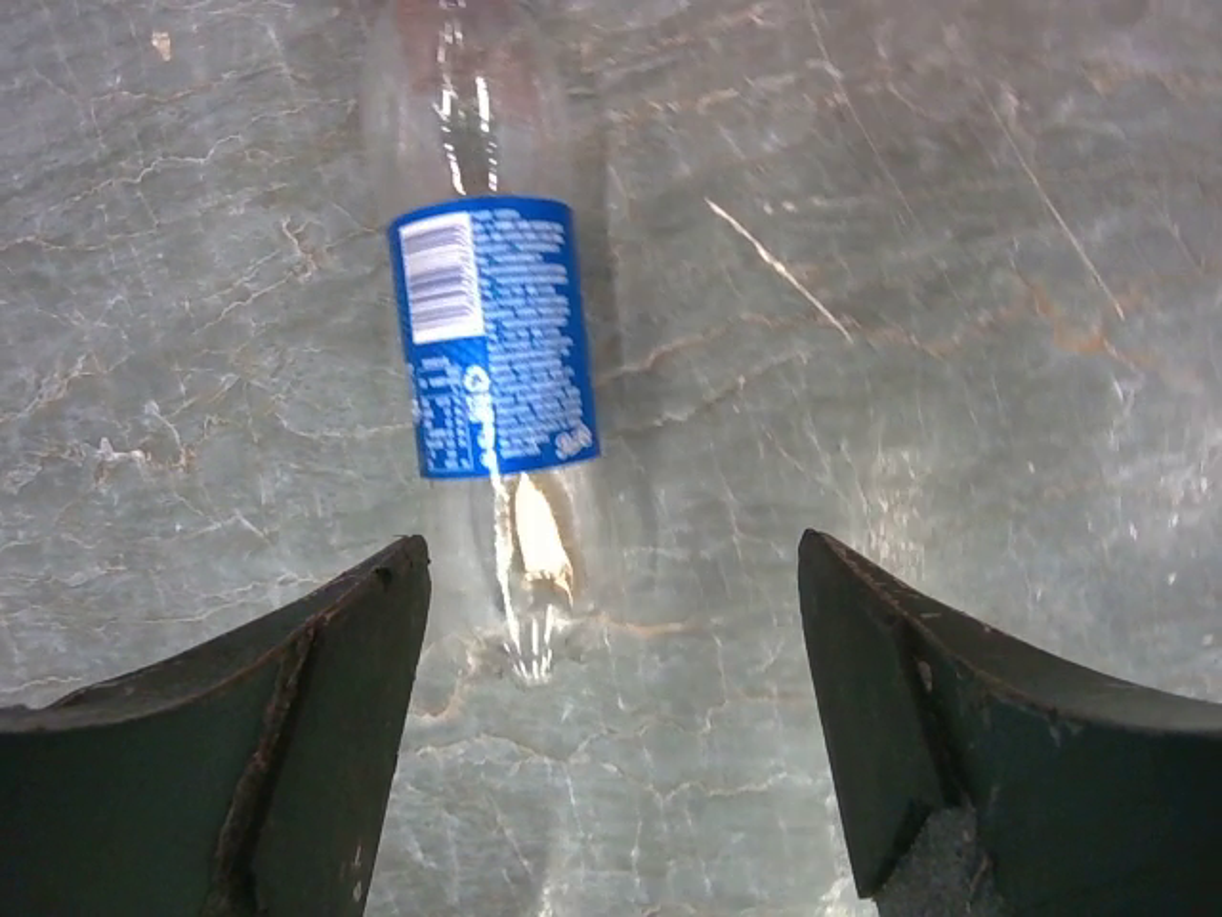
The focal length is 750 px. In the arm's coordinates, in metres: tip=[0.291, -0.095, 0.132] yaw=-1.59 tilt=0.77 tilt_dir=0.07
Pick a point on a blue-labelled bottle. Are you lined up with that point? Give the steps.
Blue-labelled bottle: at (493, 333)
Where the gripper would land if lowered straight down: (641, 484)
Error right in the image: about -0.038 m
Error up in the image: about 0.048 m
Image right, in the arm's axes = (cos(yaw), sin(yaw)) = (cos(-1.59), sin(-1.59)) = (-0.019, -1.000)
Image up, in the arm's axes = (-sin(yaw), cos(yaw)) = (1.000, -0.019)
Move = error right * image right + error up * image up = -0.038 * (-0.019, -1.000) + 0.048 * (1.000, -0.019) = (0.049, 0.037) m
Target = tip + move = (0.291, -0.095) + (0.049, 0.037) = (0.340, -0.058) m
Distance to move = sqrt(0.049^2 + 0.037^2) = 0.061 m
Lined up (within 0.02 m)? 0.061 >= 0.02, so no
